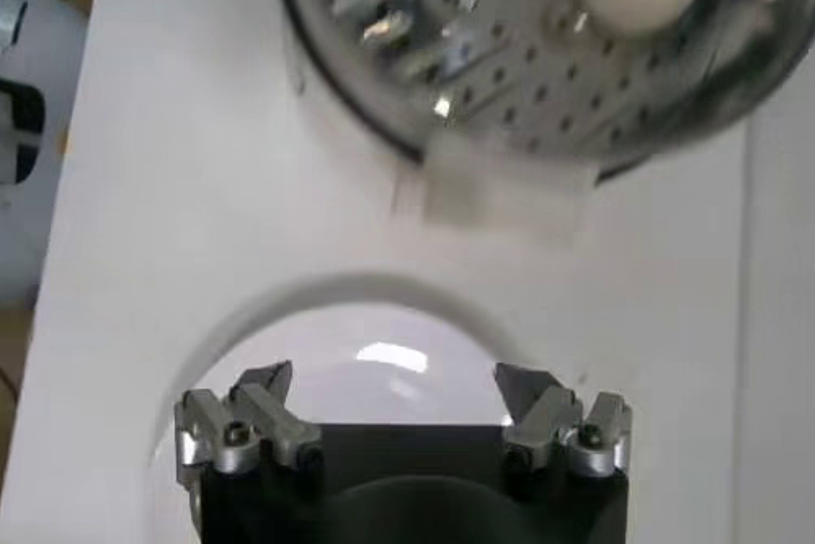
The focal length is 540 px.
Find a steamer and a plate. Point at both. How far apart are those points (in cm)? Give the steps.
Steamer: pixel (495, 93), depth ≈ 31.3 cm
Plate: pixel (381, 338), depth ≈ 41.8 cm
Difference in the image plane ≈ 17.4 cm
Depth difference = 41.8 − 31.3 = 10.5 cm
Total distance = √(difference in the image plane² + depth difference²) = √(17.4² + 10.5²) = 20.3 cm
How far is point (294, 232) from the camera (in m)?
0.435
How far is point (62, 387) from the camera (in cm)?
40.0
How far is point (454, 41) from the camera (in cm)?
31.2
